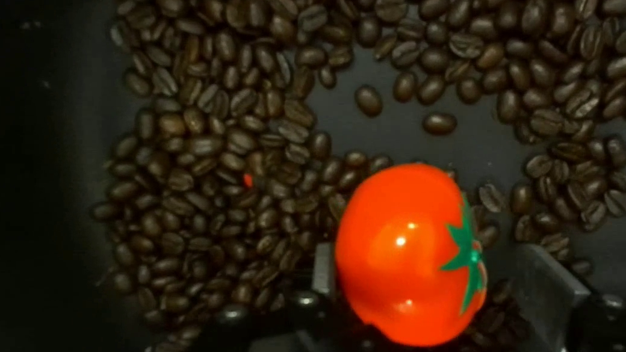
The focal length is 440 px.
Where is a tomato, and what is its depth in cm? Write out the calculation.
Position in the image: (407, 248)
Edges: (383, 170), (433, 345)
Size in the image = sqrt((433 - 383)**2 + (345 - 170)**2) = 182 px
Real size ~ 5.9 cm
Depth = focal length * real size / size in the image = 440 * 5.9 / 182 = 14.3 cm
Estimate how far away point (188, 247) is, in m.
0.180
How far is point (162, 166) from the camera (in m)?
0.171
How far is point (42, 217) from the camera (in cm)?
15.9
